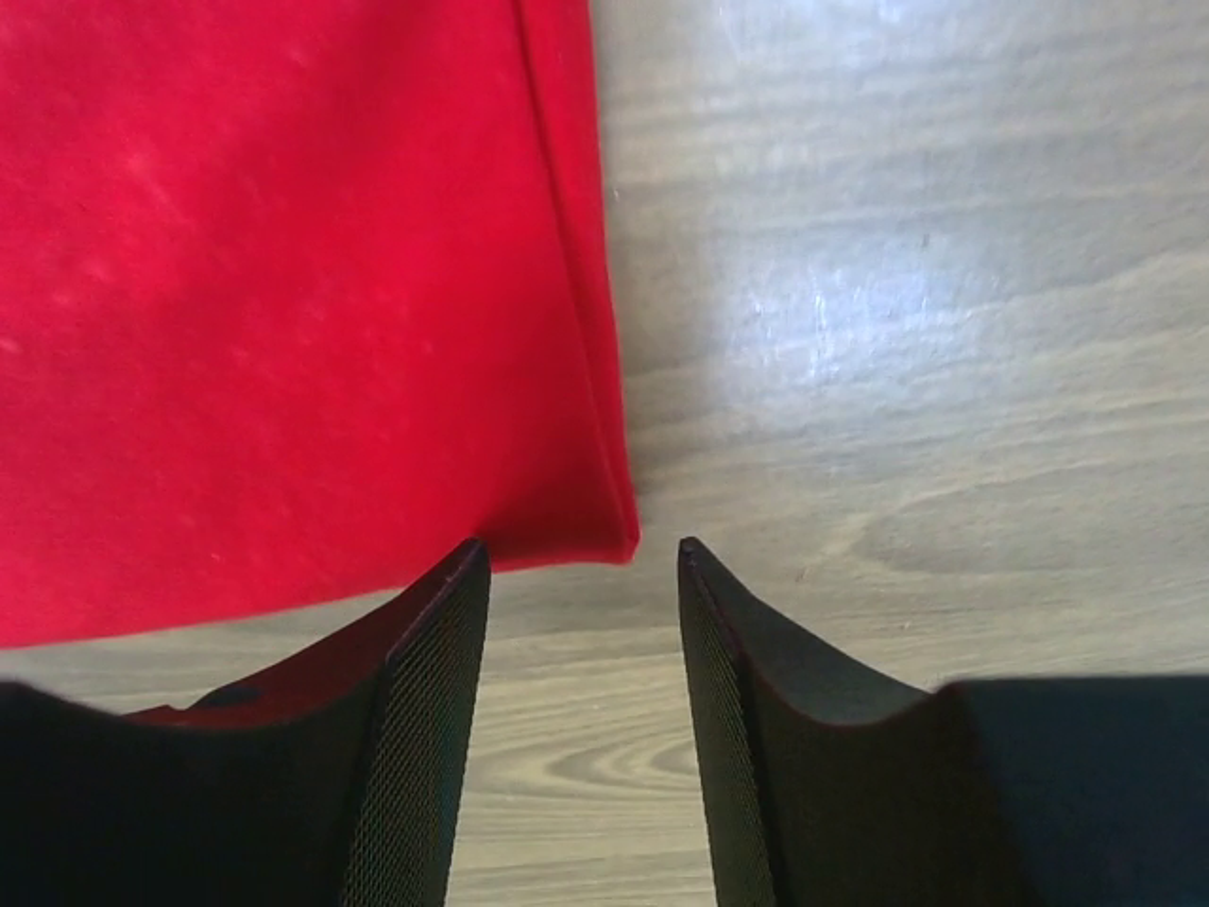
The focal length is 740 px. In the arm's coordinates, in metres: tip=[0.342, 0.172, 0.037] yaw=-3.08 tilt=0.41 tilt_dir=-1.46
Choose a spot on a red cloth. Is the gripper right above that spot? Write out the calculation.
Red cloth: at (308, 339)
Where the gripper would land: (583, 514)
Offset right in the picture: about -0.052 m
Offset up in the picture: about 0.041 m
Picture right, in the arm's axes = (cos(yaw), sin(yaw)) = (cos(-3.08), sin(-3.08)) = (-0.998, -0.062)
Picture up, in the arm's axes = (-sin(yaw), cos(yaw)) = (0.062, -0.998)
Move = offset right * picture right + offset up * picture up = -0.052 * (-0.998, -0.062) + 0.041 * (0.062, -0.998) = (0.054, -0.038) m
Goal = tip + move = (0.342, 0.172) + (0.054, -0.038) = (0.396, 0.134) m
Distance to move = sqrt(0.054^2 + (-0.038)^2) = 0.066 m
Lined up (within 0.02 m)? 0.066 >= 0.02, so no
